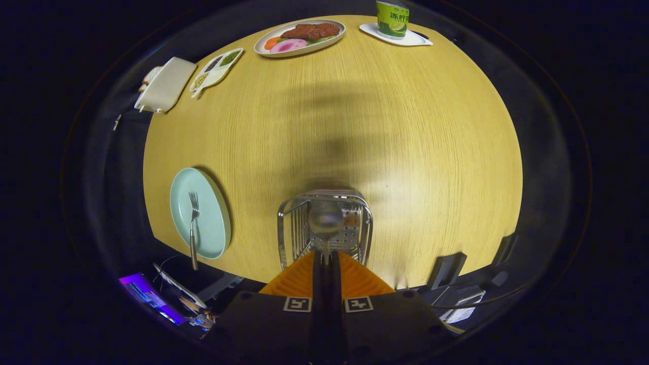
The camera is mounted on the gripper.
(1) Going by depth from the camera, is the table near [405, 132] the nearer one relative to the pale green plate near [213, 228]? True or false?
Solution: true
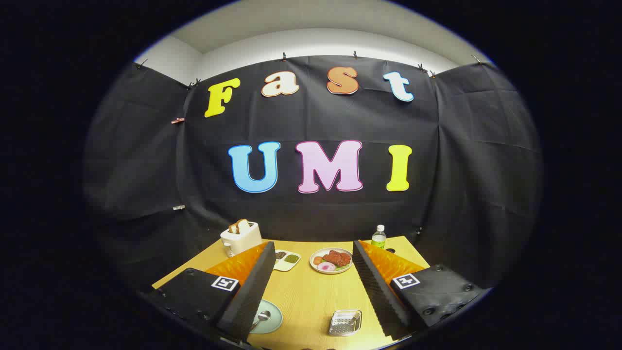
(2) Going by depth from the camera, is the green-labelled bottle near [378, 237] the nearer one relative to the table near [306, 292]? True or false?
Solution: false
